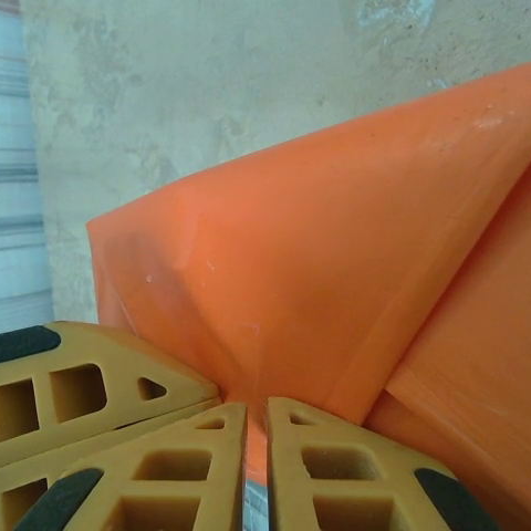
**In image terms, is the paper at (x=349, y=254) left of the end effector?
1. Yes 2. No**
2. No

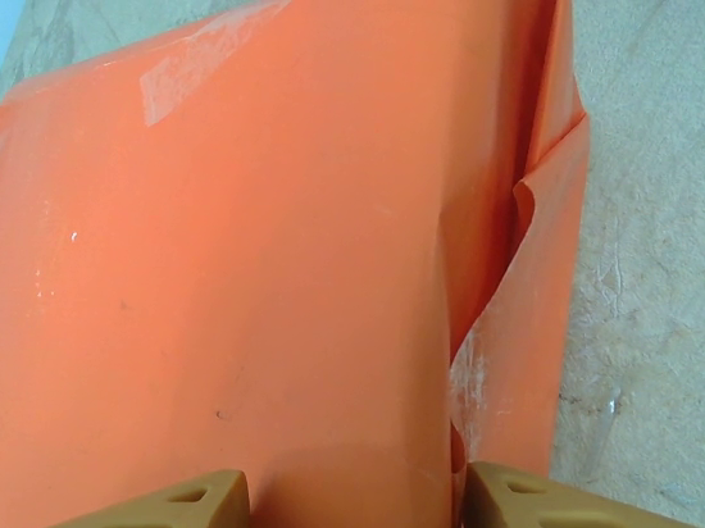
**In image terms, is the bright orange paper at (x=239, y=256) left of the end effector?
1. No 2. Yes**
2. Yes

